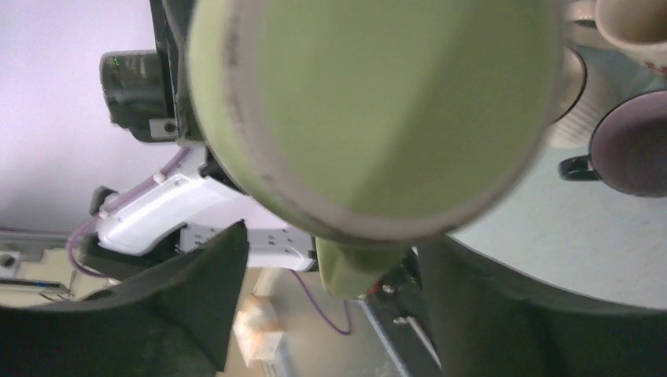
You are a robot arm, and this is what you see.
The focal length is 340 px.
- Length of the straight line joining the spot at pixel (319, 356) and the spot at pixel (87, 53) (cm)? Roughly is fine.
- 72 cm
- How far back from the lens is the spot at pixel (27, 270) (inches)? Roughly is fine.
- 26 in
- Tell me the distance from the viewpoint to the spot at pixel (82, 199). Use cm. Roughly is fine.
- 69 cm
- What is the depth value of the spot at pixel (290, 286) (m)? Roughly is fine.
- 0.88 m
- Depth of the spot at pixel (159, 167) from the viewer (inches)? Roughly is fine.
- 28 in
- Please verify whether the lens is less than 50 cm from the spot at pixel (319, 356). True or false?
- false
